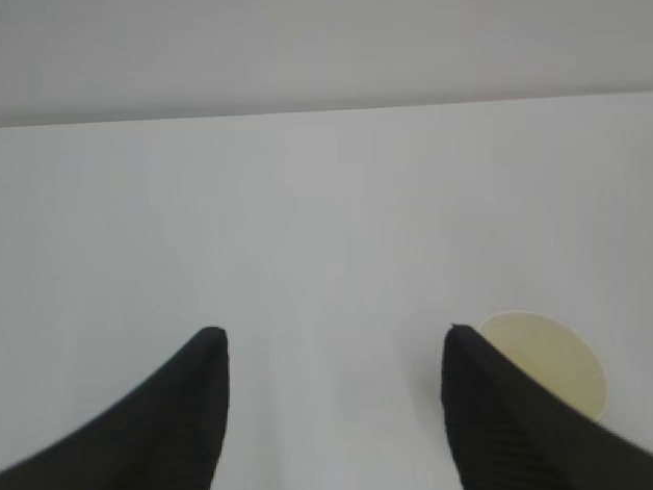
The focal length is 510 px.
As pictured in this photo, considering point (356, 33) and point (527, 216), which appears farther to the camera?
point (356, 33)

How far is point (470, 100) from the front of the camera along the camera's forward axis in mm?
642

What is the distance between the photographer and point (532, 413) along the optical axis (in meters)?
0.082

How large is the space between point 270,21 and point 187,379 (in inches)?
19.42

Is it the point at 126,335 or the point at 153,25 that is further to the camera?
the point at 153,25

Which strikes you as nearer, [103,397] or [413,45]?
[103,397]

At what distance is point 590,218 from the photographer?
1.602 ft

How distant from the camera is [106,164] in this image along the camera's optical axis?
1.681 feet

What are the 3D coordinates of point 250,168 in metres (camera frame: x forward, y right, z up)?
(0.519, -0.078, 0.079)

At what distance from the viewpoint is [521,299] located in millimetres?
416

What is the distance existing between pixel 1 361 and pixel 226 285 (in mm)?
160

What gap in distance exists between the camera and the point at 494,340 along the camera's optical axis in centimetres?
30.7

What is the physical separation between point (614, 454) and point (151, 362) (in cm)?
33.7

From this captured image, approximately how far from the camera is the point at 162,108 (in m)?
0.575

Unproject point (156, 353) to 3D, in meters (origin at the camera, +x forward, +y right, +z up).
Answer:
(0.367, -0.120, -0.077)

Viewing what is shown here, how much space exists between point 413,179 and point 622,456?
1.511 ft

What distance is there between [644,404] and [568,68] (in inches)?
17.09

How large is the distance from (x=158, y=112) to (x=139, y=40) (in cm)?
8.9

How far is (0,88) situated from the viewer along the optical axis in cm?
52.4

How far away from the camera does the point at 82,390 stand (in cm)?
34.5

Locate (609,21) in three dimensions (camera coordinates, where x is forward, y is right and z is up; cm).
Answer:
(58.9, 32.7, 25.9)

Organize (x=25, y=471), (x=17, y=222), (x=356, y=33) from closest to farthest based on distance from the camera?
(x=25, y=471) → (x=17, y=222) → (x=356, y=33)

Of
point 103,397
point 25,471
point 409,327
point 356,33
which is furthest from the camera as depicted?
point 356,33
